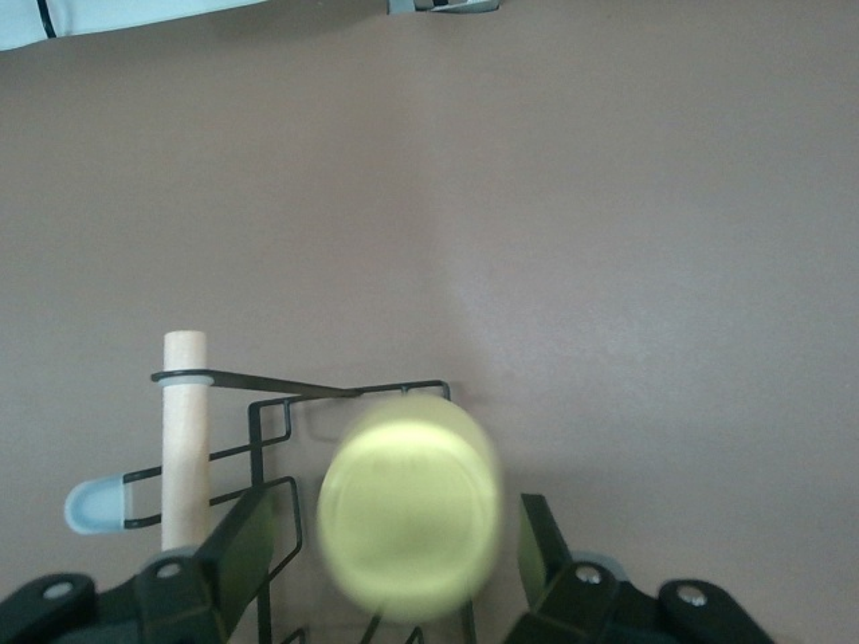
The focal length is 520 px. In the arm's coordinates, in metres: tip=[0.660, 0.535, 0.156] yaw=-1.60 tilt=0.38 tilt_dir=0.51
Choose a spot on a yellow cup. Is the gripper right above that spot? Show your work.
Yellow cup: at (407, 510)
Spot straight below the gripper: (398, 513)
Offset right in the picture ≈ 0.003 m
Offset up in the picture ≈ 0.001 m
Picture right, in the arm's axes = (cos(yaw), sin(yaw)) = (cos(-1.60), sin(-1.60)) = (-0.029, -1.000)
Picture up, in the arm's axes = (-sin(yaw), cos(yaw)) = (1.000, -0.029)
Move = offset right × picture right + offset up × picture up = 0.003 × (-0.029, -1.000) + 0.001 × (1.000, -0.029) = (0.001, -0.003) m
Target = tip + move = (0.660, 0.535) + (0.001, -0.003) = (0.661, 0.532) m
Length of the move = √(0.001² + (-0.003)²) = 0.003 m
Lined up (within 0.02 m)? 0.003 < 0.02, so yes
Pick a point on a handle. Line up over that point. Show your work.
Handle: at (183, 428)
Spot straight below the gripper: (398, 513)
Offset right in the picture ≈ -0.065 m
Offset up in the picture ≈ 0.026 m
Picture right, in the arm's axes = (cos(yaw), sin(yaw)) = (cos(-1.60), sin(-1.60)) = (-0.029, -1.000)
Picture up, in the arm's axes = (-sin(yaw), cos(yaw)) = (1.000, -0.029)
Move = offset right × picture right + offset up × picture up = -0.065 × (-0.029, -1.000) + 0.026 × (1.000, -0.029) = (0.028, 0.064) m
Target = tip + move = (0.660, 0.535) + (0.028, 0.064) = (0.688, 0.599) m
Length of the move = √(0.028² + 0.064²) = 0.070 m
Already lined up (within 0.02 m)? 0.070 ≥ 0.02, so no
